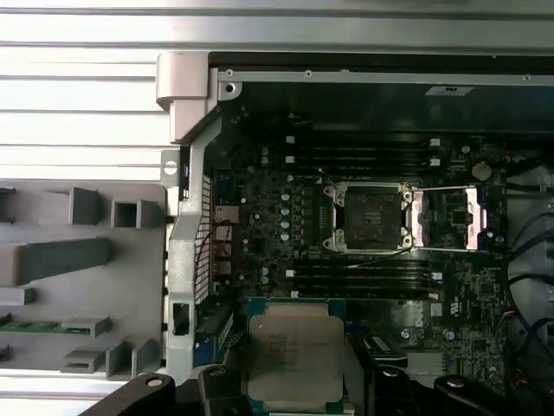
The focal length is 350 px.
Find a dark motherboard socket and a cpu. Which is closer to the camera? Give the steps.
Dark motherboard socket: at (368, 217), depth ≈ 35.8 cm
Cpu: at (294, 355), depth ≈ 15.2 cm
Comparison: 15.2 < 35.8
Answer: cpu
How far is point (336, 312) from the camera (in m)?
0.16
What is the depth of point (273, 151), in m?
0.36
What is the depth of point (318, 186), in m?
0.36
